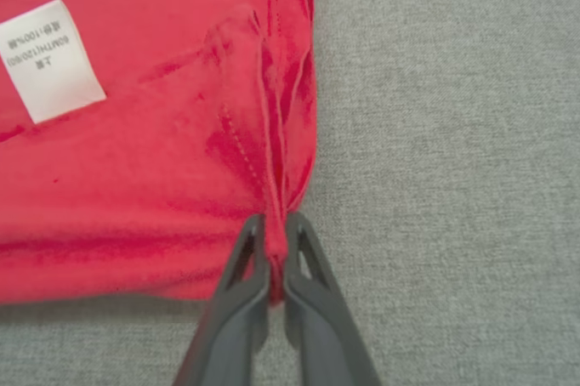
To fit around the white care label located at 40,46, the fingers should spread 0.027 metres.
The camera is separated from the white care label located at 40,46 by 0.138 metres.
